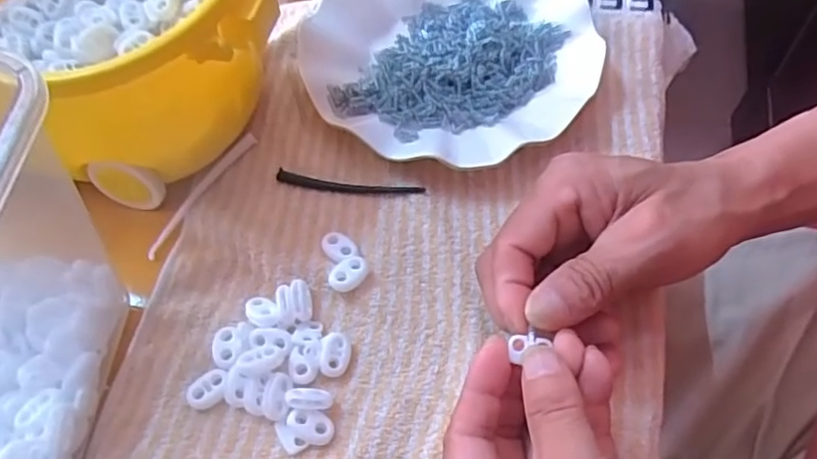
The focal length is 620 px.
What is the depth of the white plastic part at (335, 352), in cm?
30.6
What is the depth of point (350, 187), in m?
0.353
